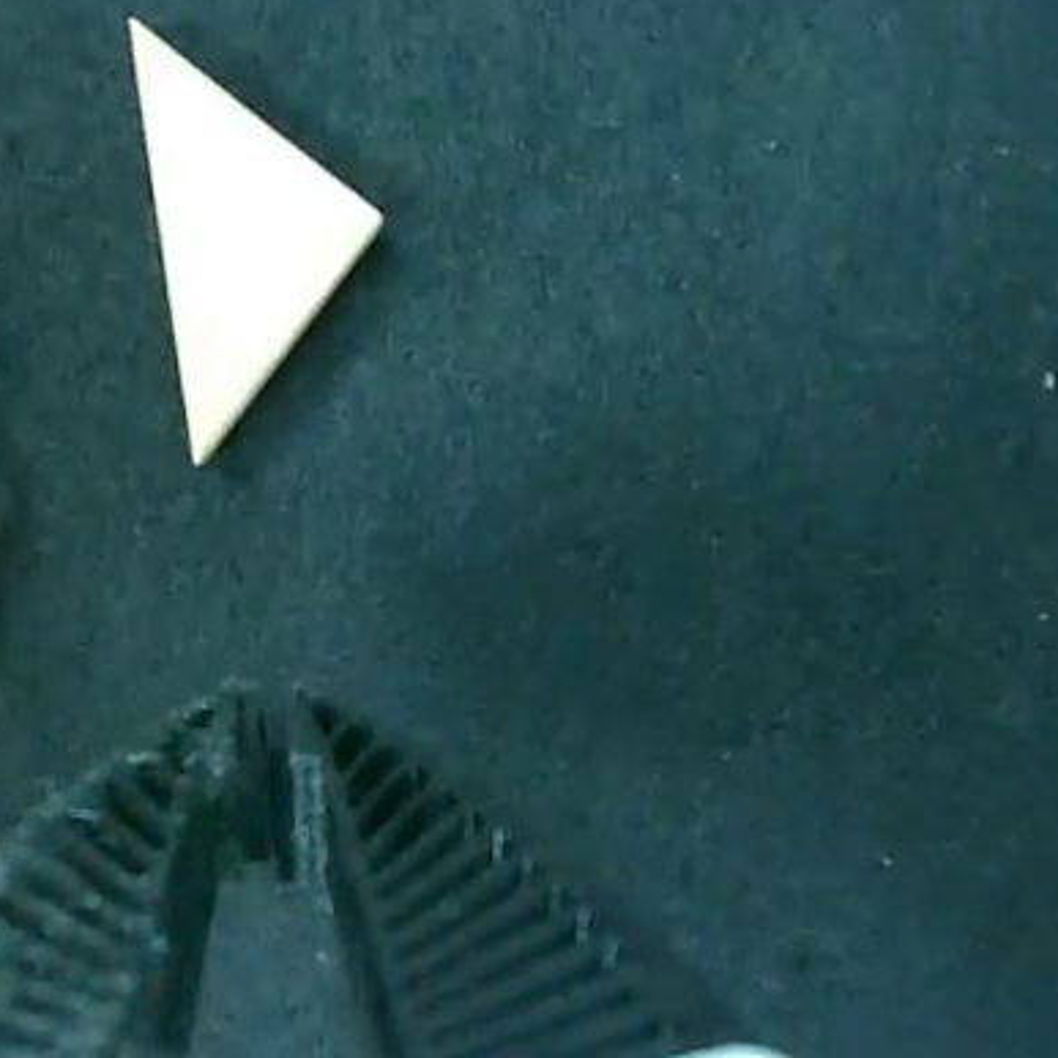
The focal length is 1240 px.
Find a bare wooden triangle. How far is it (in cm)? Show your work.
Pixel: (241, 222)
Opposite edges: (157, 242), (376, 208)
Size in pixels = sqrt((376 - 157)^2 + (242 - 208)^2) = 222 px
Real size ≈ 2.4 cm
Distance from the camera = focal length * real size / size in pixels = 1240 * 2.4 / 222 = 13.4 cm
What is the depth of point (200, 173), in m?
0.14
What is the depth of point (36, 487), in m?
0.15
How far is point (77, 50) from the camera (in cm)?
14.1
